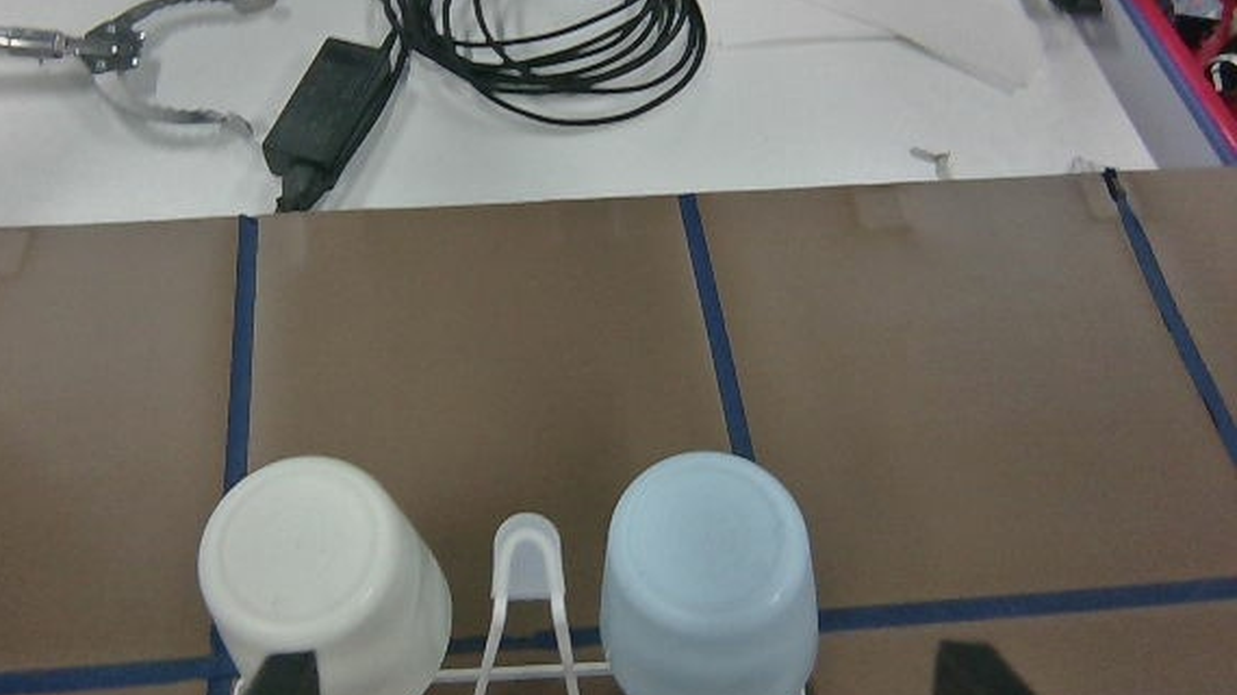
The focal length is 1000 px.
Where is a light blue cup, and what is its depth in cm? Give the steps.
Location: (708, 600)
Opposite edges: (602, 594), (814, 594)
Span in the image = 814 − 602 = 212 px
Actual span ≈ 6.7 cm
Depth = focal length × actual span ÷ span in the image = 1000 × 6.7 ÷ 212 = 31.6 cm
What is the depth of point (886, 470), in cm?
46.0
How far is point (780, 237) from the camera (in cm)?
51.1
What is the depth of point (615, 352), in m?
0.481
